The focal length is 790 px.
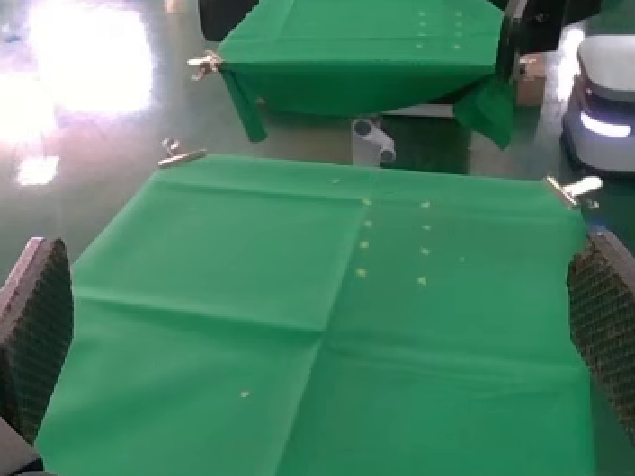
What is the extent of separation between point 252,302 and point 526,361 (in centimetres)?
28.7

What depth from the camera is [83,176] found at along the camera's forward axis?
237.2 centimetres

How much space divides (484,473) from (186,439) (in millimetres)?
261

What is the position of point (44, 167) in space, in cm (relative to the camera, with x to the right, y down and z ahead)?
(-86.2, -22.1, 240.8)

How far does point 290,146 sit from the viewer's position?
179.4 centimetres

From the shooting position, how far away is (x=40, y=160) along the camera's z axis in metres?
2.45

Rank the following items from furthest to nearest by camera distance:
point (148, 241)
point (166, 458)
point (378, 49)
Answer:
point (378, 49), point (148, 241), point (166, 458)

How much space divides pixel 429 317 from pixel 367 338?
0.07 m

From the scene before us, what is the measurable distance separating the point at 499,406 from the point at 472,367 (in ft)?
0.18

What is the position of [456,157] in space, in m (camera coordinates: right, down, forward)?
(0.400, -0.238, 2.315)

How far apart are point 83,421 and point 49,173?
1.82m

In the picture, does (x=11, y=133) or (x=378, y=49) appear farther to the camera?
(x=11, y=133)

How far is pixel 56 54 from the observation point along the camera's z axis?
314.9 cm

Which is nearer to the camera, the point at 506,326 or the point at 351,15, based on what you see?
the point at 506,326

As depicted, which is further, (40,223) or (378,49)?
(40,223)

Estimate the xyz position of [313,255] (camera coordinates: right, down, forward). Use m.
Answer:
(-0.006, 0.021, 0.922)

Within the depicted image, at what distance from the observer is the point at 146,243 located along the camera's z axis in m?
0.93

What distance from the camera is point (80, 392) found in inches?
29.01

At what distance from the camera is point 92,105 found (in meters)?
2.77

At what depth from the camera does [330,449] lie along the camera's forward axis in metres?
0.70

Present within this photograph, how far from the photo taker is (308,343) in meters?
0.80

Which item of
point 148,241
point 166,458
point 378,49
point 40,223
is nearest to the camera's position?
point 166,458

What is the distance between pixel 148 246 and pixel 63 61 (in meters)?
2.42
